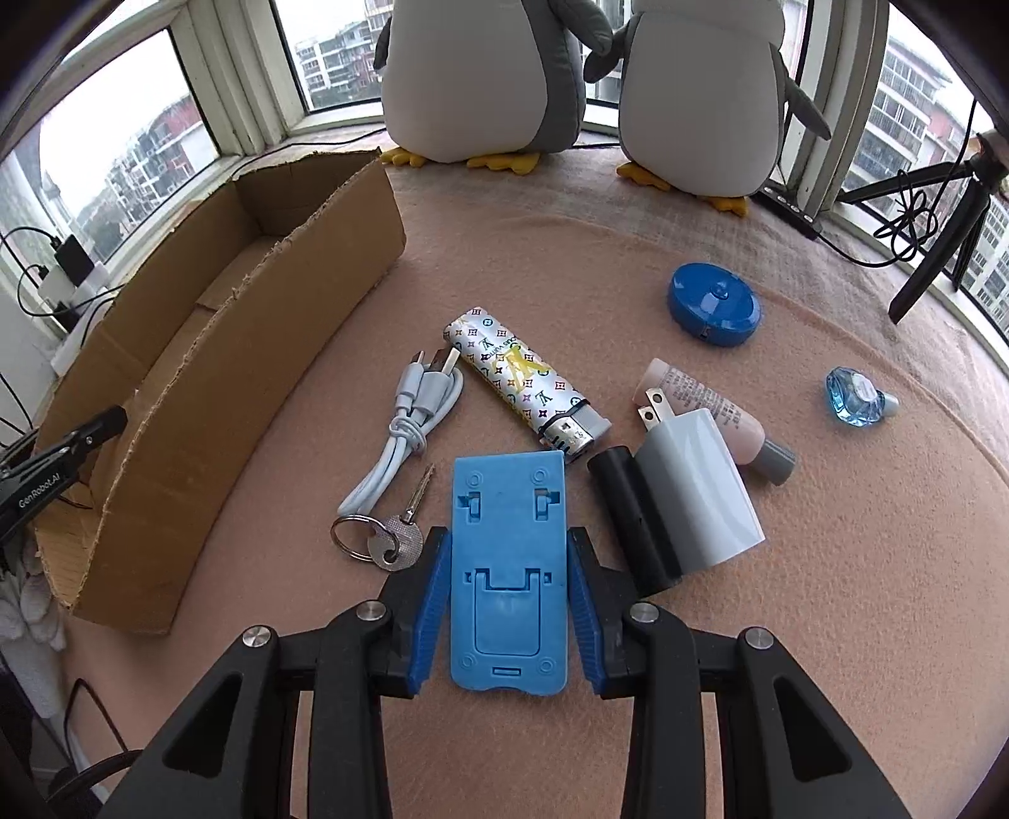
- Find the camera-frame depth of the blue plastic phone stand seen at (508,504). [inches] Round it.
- 5 in
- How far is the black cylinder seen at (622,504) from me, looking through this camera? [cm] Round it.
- 12 cm
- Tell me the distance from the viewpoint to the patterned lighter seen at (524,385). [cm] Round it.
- 15 cm
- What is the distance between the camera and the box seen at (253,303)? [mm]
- 119 mm
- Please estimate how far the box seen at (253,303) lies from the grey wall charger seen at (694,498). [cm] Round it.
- 17 cm
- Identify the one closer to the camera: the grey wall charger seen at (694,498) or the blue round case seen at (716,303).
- the grey wall charger
